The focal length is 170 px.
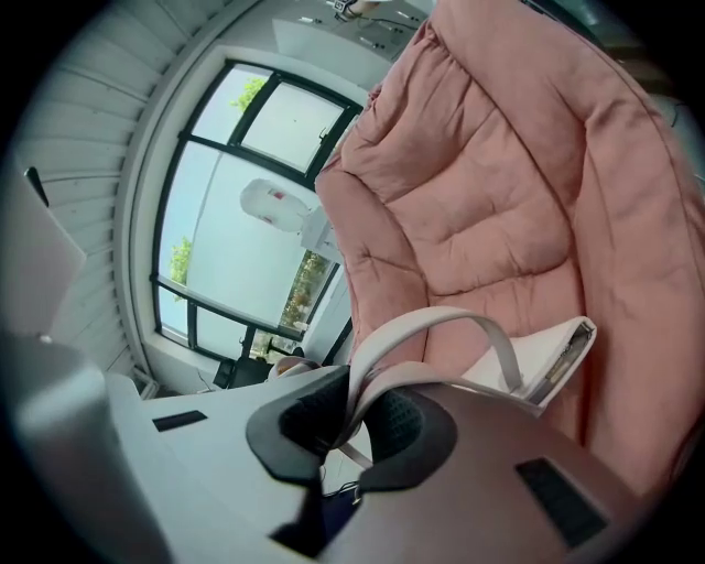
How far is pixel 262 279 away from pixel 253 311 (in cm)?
48.1

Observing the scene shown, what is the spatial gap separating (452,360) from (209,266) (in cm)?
232.1

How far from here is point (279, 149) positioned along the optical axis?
4.180ft

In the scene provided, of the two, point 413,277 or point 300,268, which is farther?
point 300,268

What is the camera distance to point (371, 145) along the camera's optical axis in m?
0.328

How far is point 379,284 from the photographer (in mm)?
444

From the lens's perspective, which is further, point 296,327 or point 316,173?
point 296,327

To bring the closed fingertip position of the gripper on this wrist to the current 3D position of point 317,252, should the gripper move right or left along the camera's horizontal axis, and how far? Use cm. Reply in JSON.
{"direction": "left", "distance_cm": 26.8}

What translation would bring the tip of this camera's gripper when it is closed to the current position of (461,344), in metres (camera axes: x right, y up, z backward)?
(0.262, -0.089, -0.251)

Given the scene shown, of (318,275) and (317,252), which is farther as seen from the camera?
(318,275)

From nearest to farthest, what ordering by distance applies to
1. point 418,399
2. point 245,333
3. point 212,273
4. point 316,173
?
1. point 418,399
2. point 316,173
3. point 212,273
4. point 245,333

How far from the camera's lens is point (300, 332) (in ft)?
7.220

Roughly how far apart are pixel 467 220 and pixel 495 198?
0.266 ft

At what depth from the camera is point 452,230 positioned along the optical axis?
36.3cm

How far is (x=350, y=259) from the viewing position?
1.590 ft

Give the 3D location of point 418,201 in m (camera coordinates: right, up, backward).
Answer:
(0.155, 0.214, -0.381)

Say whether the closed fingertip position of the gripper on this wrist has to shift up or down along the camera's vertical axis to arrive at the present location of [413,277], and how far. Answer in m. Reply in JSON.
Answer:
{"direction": "up", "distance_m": 0.078}

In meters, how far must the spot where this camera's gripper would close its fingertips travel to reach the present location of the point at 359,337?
0.342

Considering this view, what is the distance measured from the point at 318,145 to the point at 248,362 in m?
2.465

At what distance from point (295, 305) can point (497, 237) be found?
212.2 centimetres

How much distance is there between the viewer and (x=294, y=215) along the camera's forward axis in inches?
42.96

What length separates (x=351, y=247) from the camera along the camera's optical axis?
0.475 meters

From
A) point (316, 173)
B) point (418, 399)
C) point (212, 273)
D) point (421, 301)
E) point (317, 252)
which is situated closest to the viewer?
point (418, 399)

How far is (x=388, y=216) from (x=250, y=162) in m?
1.715

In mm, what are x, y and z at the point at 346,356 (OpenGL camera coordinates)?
(-117, -840, -1906)

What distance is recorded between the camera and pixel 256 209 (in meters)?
1.011

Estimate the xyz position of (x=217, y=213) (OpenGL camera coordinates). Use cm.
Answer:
(-145.3, 76.4, -137.8)
